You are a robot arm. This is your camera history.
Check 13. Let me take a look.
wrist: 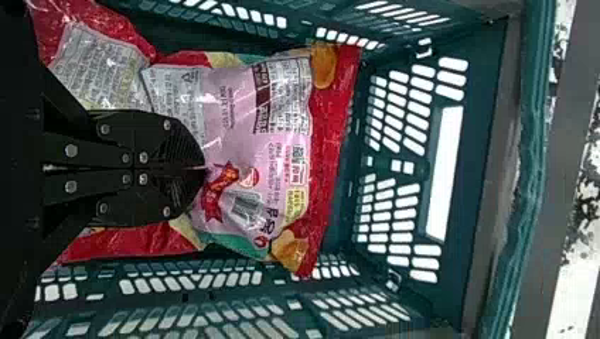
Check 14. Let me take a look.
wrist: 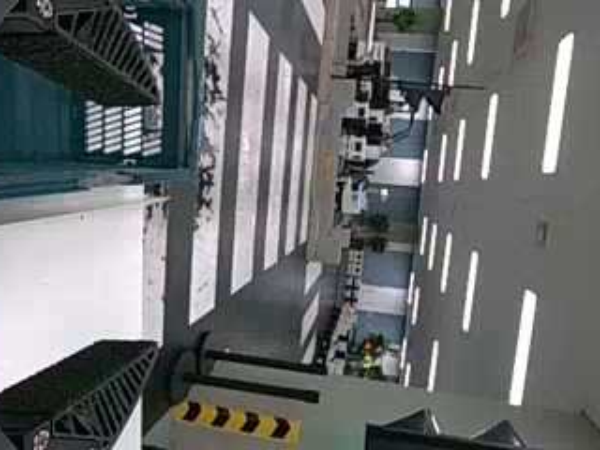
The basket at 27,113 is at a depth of 0.44 m.
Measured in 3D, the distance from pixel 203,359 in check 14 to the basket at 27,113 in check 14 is 2.68 m.
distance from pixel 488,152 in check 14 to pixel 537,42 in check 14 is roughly 1.82 m
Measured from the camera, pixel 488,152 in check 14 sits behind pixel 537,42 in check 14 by 1.53 m.
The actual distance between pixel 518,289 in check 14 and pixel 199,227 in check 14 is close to 3.47 m.
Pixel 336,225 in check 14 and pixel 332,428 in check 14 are 7.42 m apart.
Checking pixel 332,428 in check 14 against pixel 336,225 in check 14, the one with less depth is pixel 332,428 in check 14.
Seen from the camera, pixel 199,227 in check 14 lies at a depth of 2.65 m.
